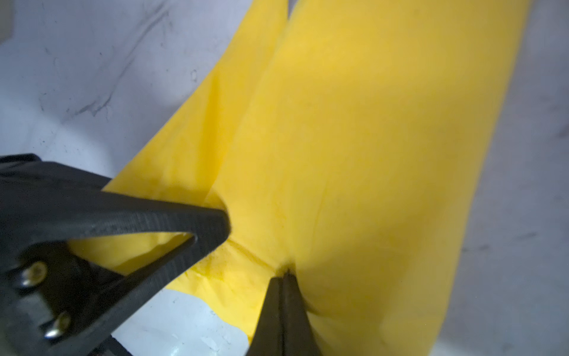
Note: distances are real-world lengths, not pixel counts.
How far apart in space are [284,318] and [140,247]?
0.213 ft

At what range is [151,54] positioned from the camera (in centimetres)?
9.3

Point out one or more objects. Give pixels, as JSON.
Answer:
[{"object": "paper napkin", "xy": [369, 138]}]

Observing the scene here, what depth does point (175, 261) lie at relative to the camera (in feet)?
0.285

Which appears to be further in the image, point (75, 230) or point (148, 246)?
point (148, 246)

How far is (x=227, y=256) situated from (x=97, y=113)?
11.9cm

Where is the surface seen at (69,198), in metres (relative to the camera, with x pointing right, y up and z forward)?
(-0.072, -0.008, 0.068)

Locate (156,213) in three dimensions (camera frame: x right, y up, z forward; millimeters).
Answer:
(-48, -15, 77)

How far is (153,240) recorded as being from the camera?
0.279 ft

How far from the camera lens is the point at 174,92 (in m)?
0.094

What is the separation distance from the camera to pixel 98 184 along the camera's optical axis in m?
0.083

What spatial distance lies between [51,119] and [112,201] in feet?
0.497

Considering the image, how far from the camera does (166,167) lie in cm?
8.3

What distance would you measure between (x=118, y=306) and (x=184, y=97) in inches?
3.33

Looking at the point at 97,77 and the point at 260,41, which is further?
the point at 97,77

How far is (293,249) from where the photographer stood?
0.085m

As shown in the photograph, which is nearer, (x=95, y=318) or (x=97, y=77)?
(x=95, y=318)

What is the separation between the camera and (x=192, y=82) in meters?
0.088
